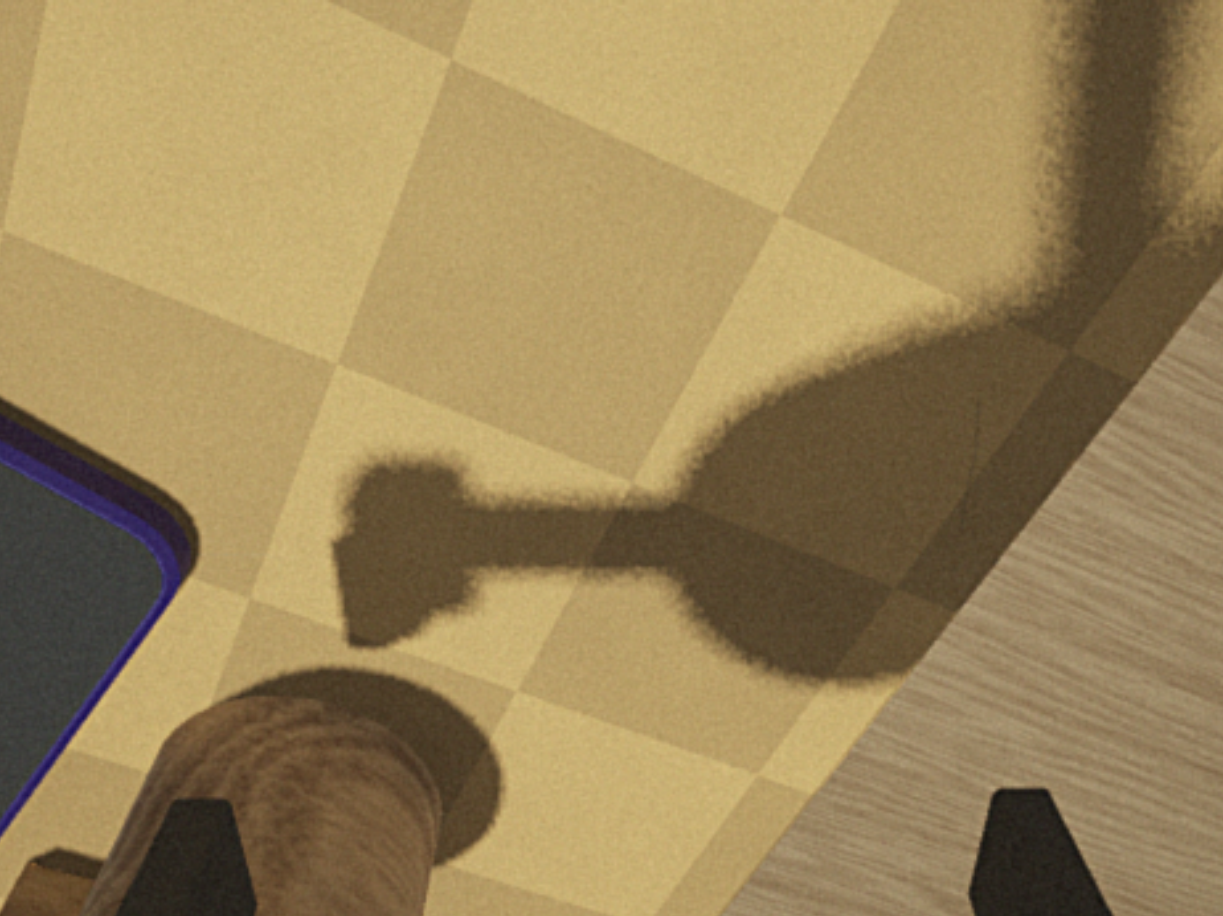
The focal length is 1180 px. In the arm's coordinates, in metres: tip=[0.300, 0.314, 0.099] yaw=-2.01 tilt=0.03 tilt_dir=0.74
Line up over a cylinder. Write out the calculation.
Cylinder: pixel (300, 819)
Where the gripper would land: (621, 627)
Gap right in the image ≈ -0.047 m
Gap up in the image ≈ -0.018 m
Image right, in the arm's axes = (cos(yaw), sin(yaw)) = (cos(-2.01), sin(-2.01)) = (-0.425, -0.905)
Image up, in the arm's axes = (-sin(yaw), cos(yaw)) = (0.905, -0.425)
Move = gap right × image right + gap up × image up = -0.047 × (-0.425, -0.905) + (-0.018) × (0.905, -0.425) = (0.004, 0.050) m
Target = tip + move = (0.300, 0.314) + (0.004, 0.050) = (0.304, 0.364) m
Length of the move = √(0.004² + 0.050²) = 0.050 m
Lined up before the move (within 0.02 m)? 0.050 ≥ 0.02, so no
